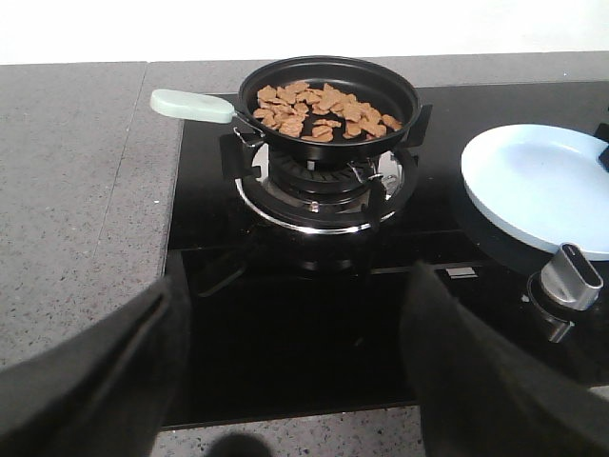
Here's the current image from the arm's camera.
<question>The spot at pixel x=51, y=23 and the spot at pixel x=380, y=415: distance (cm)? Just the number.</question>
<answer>60.6</answer>
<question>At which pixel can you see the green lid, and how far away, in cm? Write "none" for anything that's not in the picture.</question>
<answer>none</answer>
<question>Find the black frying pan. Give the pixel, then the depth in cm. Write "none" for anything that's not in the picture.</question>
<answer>x=380, y=80, 46.0 centimeters</answer>
